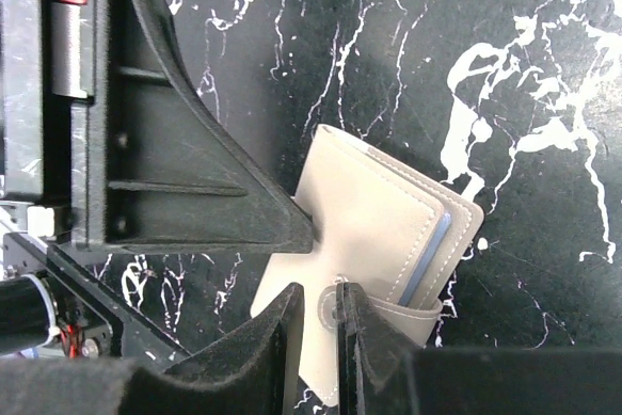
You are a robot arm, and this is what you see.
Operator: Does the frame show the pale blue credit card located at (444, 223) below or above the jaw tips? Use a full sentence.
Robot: The pale blue credit card located at (444, 223) appears above the jaw tips in the frame.
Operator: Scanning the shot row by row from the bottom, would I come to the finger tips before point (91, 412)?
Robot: No.
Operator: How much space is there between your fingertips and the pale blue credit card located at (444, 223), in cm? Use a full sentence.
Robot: From the fingertips, the distance to the pale blue credit card located at (444, 223) comes to 5.1 cm.
